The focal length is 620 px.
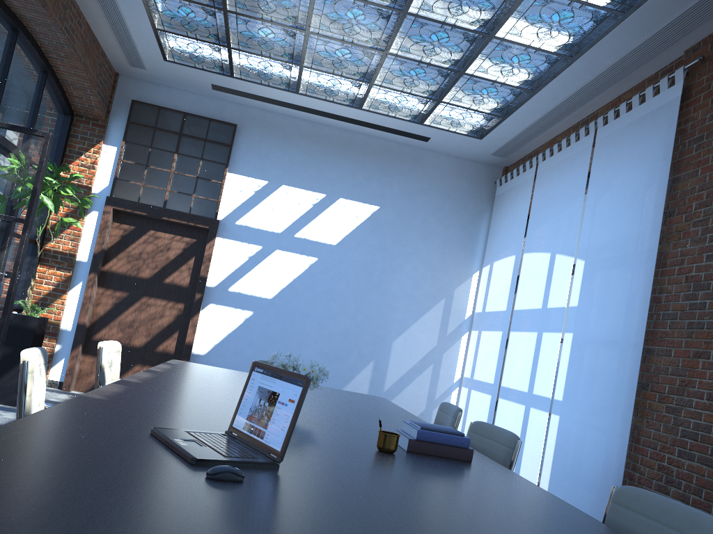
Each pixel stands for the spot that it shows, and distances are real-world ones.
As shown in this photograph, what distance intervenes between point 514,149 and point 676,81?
9.83 feet

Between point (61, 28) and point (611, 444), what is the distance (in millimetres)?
6104

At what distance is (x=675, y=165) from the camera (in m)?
4.72

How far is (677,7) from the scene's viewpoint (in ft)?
14.4

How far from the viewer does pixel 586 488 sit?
488 centimetres

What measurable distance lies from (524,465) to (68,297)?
5648mm

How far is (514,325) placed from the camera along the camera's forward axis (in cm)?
691

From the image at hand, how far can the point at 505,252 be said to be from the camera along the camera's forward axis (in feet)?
25.0

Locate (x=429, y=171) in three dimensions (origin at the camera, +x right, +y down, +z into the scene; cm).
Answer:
(100, -164, 839)

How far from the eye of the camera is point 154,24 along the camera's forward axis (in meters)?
6.26

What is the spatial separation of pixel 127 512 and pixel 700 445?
149 inches

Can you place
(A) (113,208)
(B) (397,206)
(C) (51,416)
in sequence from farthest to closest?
(B) (397,206) → (A) (113,208) → (C) (51,416)

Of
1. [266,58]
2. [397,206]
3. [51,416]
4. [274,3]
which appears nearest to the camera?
[51,416]

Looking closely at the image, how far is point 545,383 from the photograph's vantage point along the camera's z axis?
5.91 metres

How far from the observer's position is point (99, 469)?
4.78 ft

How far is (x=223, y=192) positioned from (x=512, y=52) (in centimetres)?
404

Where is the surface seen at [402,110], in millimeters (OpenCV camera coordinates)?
(544, -2134, 7247)

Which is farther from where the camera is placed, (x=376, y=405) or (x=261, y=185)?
(x=261, y=185)

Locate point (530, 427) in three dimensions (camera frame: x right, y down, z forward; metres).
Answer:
(1.70, 1.33, 6.02)

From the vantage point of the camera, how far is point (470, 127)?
24.2 ft

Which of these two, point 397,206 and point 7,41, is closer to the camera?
point 7,41

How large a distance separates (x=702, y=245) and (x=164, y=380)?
3.64 meters

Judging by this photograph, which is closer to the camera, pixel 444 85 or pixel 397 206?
pixel 444 85
